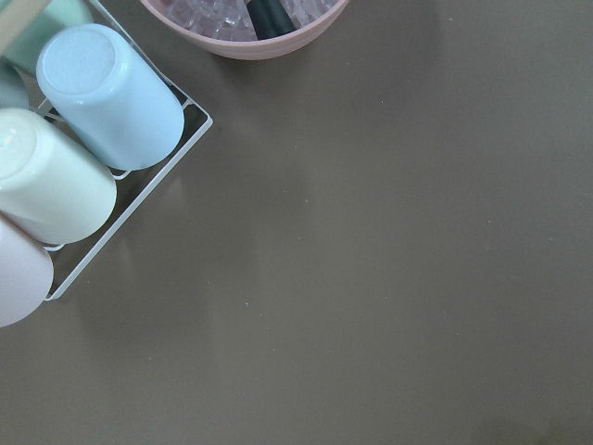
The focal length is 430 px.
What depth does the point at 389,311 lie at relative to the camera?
15.71 inches

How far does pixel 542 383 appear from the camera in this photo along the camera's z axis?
1.289 feet

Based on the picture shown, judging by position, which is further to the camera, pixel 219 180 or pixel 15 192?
pixel 219 180

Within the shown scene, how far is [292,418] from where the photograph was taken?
396 millimetres

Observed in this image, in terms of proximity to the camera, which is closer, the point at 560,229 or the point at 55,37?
the point at 55,37

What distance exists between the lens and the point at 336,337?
0.399 meters

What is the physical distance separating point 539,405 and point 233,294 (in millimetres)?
299

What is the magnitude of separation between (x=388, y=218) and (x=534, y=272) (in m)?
0.143

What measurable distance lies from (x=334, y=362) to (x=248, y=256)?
4.97 inches

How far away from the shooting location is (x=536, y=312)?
39.6cm

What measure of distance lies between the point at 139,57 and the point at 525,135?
1.119ft

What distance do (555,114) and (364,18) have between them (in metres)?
0.202

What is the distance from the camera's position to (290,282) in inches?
15.83

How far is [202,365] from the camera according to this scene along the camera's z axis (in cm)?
40.0

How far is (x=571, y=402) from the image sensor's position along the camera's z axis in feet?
1.285

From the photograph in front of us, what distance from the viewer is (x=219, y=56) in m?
0.413

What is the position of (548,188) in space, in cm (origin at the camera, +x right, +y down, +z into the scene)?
(23.5, -3.4, 40.1)

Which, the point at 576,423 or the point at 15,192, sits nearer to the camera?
the point at 15,192

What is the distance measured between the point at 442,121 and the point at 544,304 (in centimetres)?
19.3

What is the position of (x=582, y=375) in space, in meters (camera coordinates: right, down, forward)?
(0.262, 0.137, 0.393)

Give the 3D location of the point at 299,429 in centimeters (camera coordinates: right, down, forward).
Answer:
(0.3, 18.8, 39.5)
